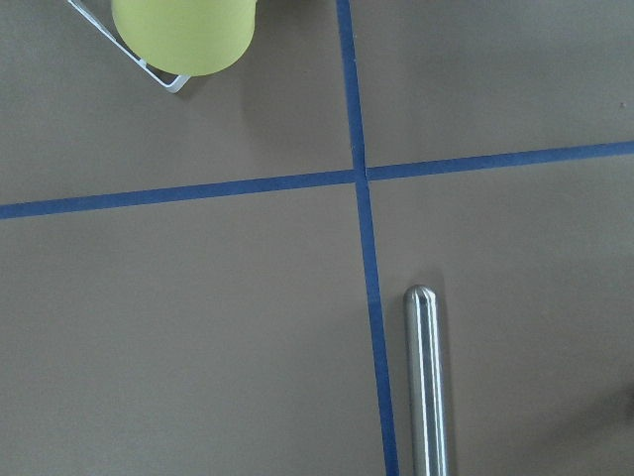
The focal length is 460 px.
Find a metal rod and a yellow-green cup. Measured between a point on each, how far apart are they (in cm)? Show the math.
Metal rod: pixel (428, 387), depth ≈ 33.0 cm
Yellow-green cup: pixel (183, 35), depth ≈ 22.3 cm
Difference in the image plane ≈ 25.0 cm
Depth difference = 33.0 − 22.3 = 10.7 cm
Distance = √(difference in the image plane² + depth difference²) = √(25.0² + 10.7²) = 27.2 cm
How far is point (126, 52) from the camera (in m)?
0.321
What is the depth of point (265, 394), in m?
0.333
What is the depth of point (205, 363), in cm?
33.0
